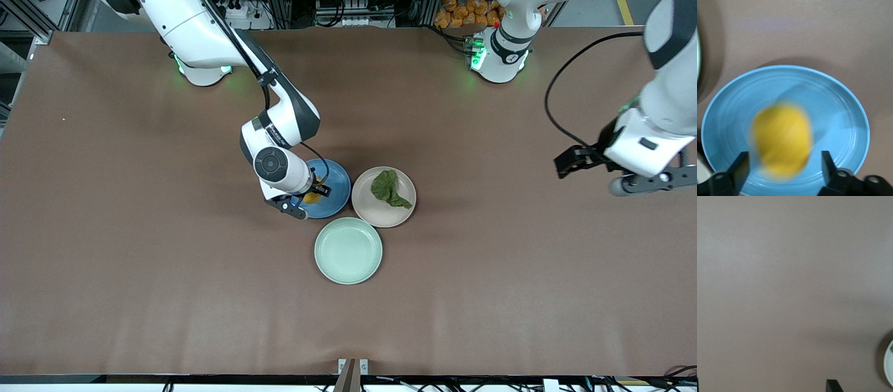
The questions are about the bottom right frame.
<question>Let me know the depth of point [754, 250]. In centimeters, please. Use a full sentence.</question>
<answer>Along the camera's viewing axis, point [754, 250] is 55.0 cm out.</answer>
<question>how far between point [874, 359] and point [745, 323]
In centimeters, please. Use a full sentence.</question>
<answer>Point [874, 359] and point [745, 323] are 35.6 cm apart.</answer>
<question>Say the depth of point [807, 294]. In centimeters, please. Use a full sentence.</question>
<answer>The camera sees point [807, 294] at a depth of 56.1 cm.</answer>
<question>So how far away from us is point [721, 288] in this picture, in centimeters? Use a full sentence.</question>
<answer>The camera sees point [721, 288] at a depth of 55.8 cm.</answer>
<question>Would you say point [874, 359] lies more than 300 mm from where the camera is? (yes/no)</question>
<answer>yes</answer>
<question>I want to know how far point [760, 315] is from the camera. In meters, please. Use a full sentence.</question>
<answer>Along the camera's viewing axis, point [760, 315] is 0.565 m out.</answer>
